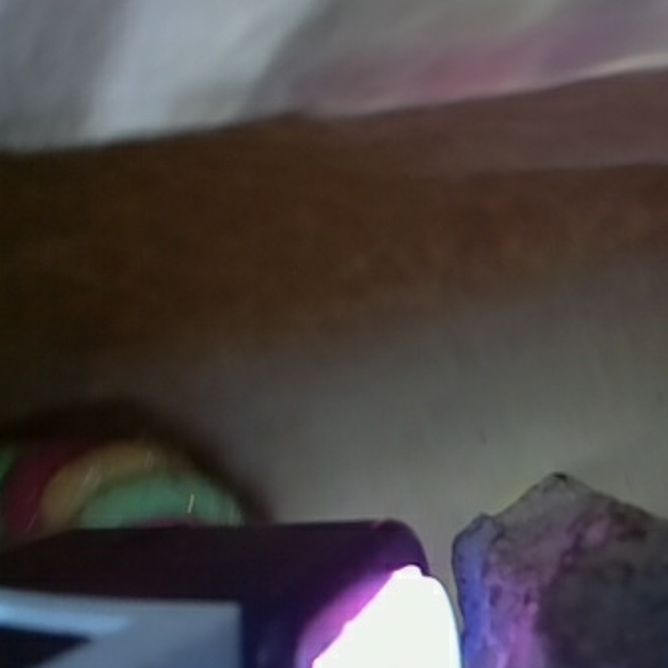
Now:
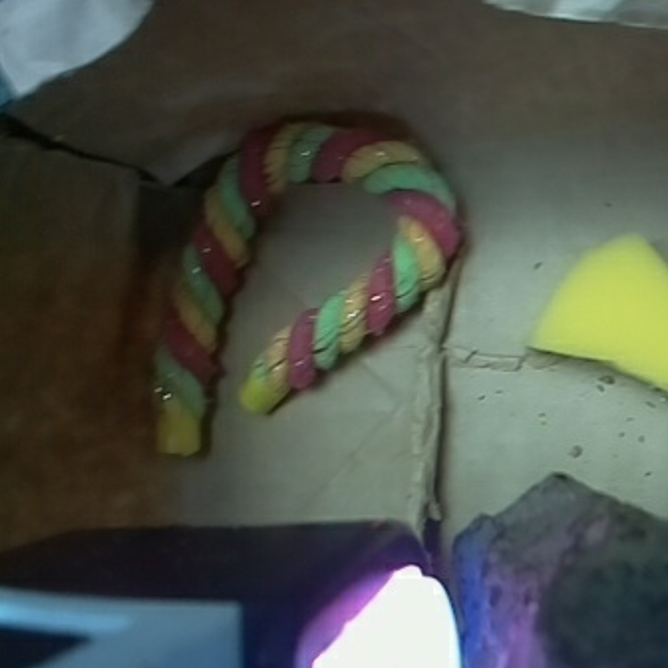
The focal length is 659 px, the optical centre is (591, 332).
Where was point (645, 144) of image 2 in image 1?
[511, 336]
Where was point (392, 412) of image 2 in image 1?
out of view
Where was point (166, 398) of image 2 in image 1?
out of view
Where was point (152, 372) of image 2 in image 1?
out of view
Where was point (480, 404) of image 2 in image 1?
out of view
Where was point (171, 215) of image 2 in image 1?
out of view
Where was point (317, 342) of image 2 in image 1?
out of view
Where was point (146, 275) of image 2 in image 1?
out of view
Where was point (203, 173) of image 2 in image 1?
out of view
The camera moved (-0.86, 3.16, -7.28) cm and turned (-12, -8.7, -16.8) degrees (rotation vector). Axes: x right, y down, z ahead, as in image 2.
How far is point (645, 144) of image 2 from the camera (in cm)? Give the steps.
In image 1: (511, 336)
Lens distortion: small
Without the rotation = (511, 336) rotated by (12, 8.7, 16.8) degrees = (632, 189)
Shift in y = 189 - 144 = 45 px
Pixels from centre = 189 - 332 = -143 px
Depth = (focal length · move down - pixels from centre · move ahead) / shift = (659 · 3.16 - (-143) · (-7.28)) / 45 = (2082.44 - 1041.04) / 45 = 1041.4 / 45 = 23.1 cm
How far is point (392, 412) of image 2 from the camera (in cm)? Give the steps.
In image 1: out of view, so can't triangulate
Estimated depth ≈ 22.4 cm
